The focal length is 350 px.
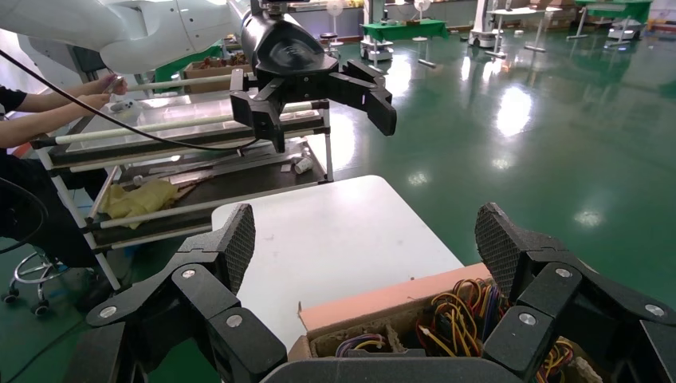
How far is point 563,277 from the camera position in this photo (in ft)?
0.32

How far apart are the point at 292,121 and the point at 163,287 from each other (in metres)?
1.52

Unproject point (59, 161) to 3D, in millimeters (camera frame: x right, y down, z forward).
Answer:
(-1217, -146, 1490)

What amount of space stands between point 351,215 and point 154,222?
1.34 metres

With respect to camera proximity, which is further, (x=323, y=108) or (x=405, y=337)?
(x=323, y=108)

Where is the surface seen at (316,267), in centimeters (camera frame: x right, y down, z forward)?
(-5.8, 17.3, 83.5)

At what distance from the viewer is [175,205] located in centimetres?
189.0

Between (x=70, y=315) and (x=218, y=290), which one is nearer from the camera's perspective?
(x=218, y=290)

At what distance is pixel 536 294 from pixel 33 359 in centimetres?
214.7

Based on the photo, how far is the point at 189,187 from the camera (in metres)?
2.02

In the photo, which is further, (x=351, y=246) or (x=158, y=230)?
(x=158, y=230)

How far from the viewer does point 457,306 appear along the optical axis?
1.309 feet

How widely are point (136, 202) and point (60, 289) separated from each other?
629 millimetres

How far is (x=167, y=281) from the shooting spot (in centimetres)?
10.0

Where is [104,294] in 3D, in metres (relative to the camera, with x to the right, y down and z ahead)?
(-1.262, 0.526, 1.839)

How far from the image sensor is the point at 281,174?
1.99 m

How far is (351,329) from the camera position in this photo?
403 millimetres

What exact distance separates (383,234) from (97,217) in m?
1.64

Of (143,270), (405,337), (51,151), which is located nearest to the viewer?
(405,337)

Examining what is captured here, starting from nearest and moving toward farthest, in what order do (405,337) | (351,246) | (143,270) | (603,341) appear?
(603,341) < (405,337) < (351,246) < (143,270)

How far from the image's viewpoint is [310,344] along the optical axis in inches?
15.33

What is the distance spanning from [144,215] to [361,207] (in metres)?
1.32

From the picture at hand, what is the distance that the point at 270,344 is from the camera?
0.08m
